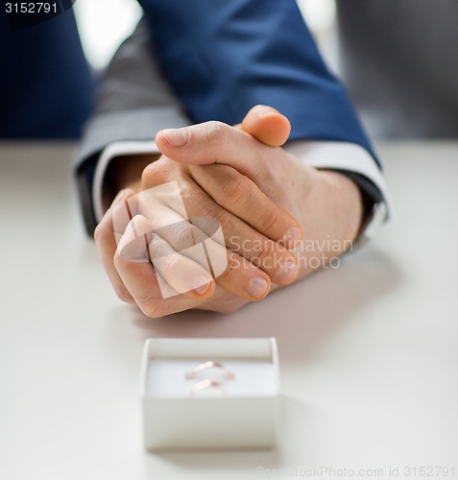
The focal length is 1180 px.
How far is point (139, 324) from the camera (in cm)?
65.6
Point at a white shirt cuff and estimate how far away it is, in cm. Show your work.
Location: (341, 161)
Endpoints: (287, 143), (389, 192)
Apparent size = √((389 − 287)² + (192 − 143)²) = 113 px
Actual size ≈ 7.0 cm
Distance = focal length × actual size / apparent size = 1180 × 7.0 / 113 = 73.1 cm
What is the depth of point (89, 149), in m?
0.747
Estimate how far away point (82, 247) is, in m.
0.746
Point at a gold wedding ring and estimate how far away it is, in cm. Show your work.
Location: (209, 366)
Endpoints: (185, 374), (230, 371)
Apparent size = √((230 − 185)² + (374 − 371)²) = 45 px
Actual size ≈ 2.2 cm
Distance = focal length × actual size / apparent size = 1180 × 2.2 / 45 = 57.7 cm
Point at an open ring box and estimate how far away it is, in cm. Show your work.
Location: (209, 393)
Endpoints: (140, 396), (277, 390)
Apparent size = √((277 − 140)² + (396 − 390)²) = 137 px
Actual size ≈ 6.6 cm
Distance = focal length × actual size / apparent size = 1180 × 6.6 / 137 = 56.8 cm
